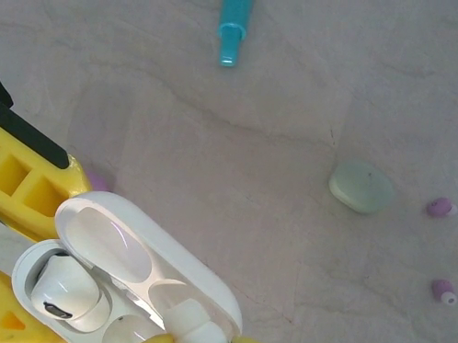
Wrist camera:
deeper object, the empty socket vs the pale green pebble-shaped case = pale green pebble-shaped case
